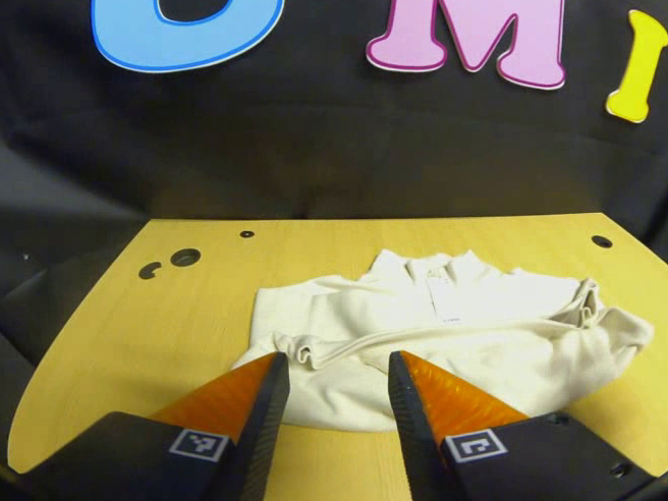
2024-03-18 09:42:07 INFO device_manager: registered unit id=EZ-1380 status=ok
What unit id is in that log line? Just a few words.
Unit id is EZ-1380
depth from camera for the point at 104,228
(in centimeters)
~55.9 cm
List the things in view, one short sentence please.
There's a cream cloth garment, a wooden table, a black backdrop, colorful cutout letters and two gripper fingers with square markers.
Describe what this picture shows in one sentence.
A gripper with two black and orange fingers faces a crumpled cream garment on a light wooden table, with a black backdrop and colorful letters behind it.
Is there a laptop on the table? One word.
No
How far is the garment located at 444,342 from me, looking through this camera in centimeters?
~34.5 cm
